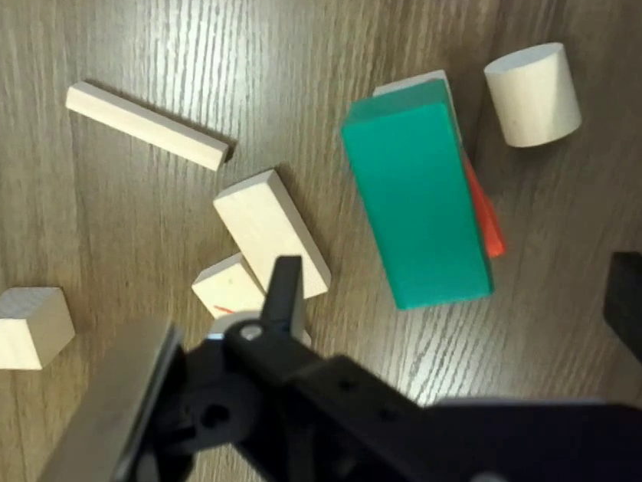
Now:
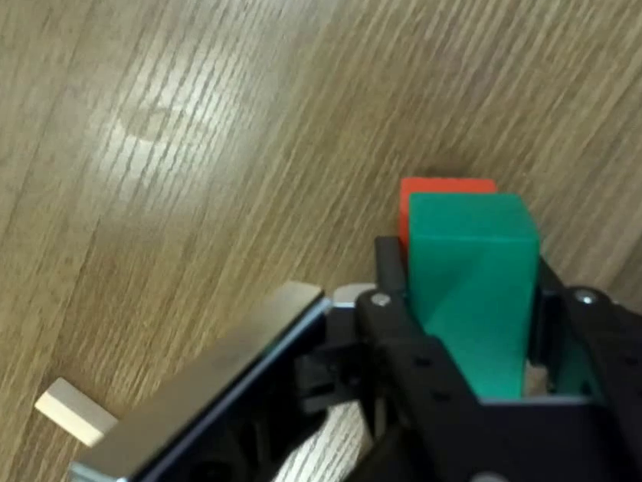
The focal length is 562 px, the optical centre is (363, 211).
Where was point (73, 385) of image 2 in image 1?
[93, 84]
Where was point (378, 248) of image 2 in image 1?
on the gripper
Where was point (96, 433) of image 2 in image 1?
[127, 116]
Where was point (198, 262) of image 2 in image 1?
out of view
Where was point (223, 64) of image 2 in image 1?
out of view
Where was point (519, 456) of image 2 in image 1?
on the gripper
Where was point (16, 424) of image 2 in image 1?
[64, 151]
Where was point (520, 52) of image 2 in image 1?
out of view
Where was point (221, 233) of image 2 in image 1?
out of view
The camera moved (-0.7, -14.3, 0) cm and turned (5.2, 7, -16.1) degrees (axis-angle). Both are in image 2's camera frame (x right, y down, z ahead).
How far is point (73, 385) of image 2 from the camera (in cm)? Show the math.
Match in image 1: (93, 84)
Lens distortion: small
With the camera's turn undone = (93, 84) rotated by (-5.2, -7, 16.1) degrees = (53, 48)
Parallax in y = 48 - 385 = -337 px
Pixels from centre = 48 - 211 = -163 px
Depth = (focal length * move down - pixels from centre * move ahead) / parallax = (562 * (-14.3) - (-163) * 0) / (-337) = (-8036.6 - 0) / (-337) = -8036.6 / (-337) = 23.8 cm
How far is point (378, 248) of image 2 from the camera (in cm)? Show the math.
Match in image 1: it moves with the camera, so can't triangulate
Estimated depth: about 15.5 cm
